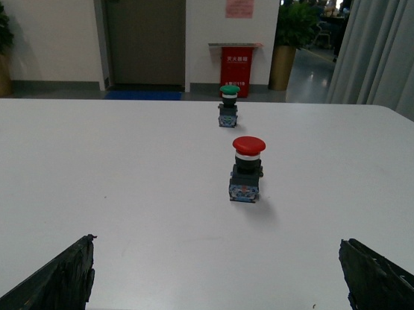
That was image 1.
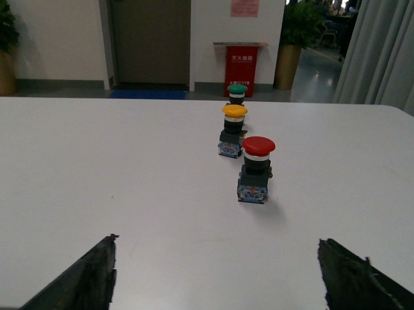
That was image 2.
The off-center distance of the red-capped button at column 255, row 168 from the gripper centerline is 6.8 cm right.
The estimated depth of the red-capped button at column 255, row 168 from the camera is 34.0 cm.
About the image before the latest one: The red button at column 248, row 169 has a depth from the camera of 34.4 cm.
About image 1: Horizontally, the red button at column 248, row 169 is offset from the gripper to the right.
